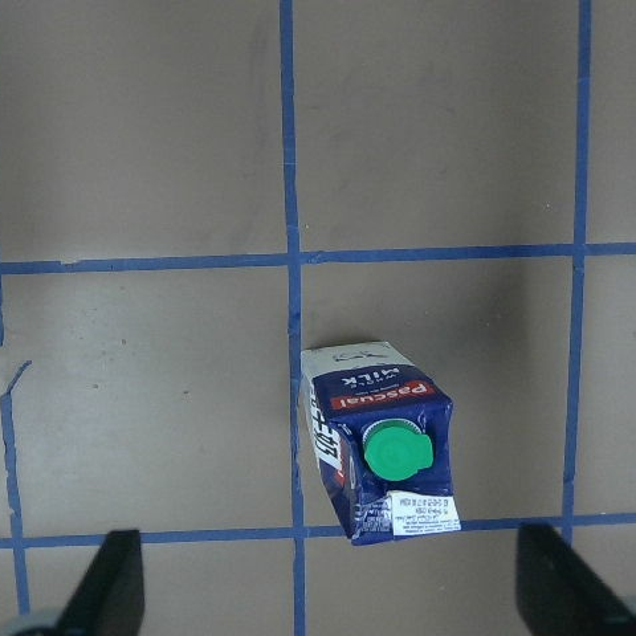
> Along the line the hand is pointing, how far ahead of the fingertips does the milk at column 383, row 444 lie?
About 16.6 centimetres
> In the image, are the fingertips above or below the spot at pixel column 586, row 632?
Above
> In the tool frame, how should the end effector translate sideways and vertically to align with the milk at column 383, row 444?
Right: 4.3 centimetres, down: 2.4 centimetres
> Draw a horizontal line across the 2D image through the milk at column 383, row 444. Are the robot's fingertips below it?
Yes
